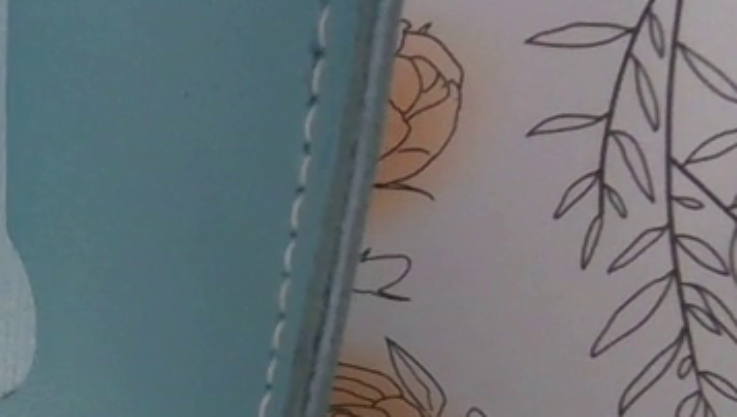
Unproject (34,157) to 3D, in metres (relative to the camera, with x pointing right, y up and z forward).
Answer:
(-0.040, 0.006, 0.101)

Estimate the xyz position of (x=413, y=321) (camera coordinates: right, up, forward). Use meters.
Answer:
(0.005, -0.012, 0.097)

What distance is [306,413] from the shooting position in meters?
0.096

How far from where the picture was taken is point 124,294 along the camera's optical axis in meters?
0.099

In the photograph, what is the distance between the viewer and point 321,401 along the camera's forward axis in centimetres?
9.6

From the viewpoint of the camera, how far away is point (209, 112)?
0.095m

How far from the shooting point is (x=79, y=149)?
0.100 meters

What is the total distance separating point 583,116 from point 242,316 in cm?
4.0

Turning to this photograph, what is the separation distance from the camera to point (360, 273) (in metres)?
0.097

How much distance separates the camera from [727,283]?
91 mm

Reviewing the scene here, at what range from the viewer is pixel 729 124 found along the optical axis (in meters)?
0.090

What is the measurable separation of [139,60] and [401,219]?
0.109ft

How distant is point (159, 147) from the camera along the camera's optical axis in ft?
0.317

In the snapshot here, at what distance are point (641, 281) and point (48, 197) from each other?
6.5 centimetres

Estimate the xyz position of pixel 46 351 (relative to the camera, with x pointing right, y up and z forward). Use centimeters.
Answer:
(-3.9, -1.7, 10.3)

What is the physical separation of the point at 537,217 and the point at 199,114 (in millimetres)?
37

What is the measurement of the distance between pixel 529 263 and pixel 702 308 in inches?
0.65

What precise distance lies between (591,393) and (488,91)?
3.2cm
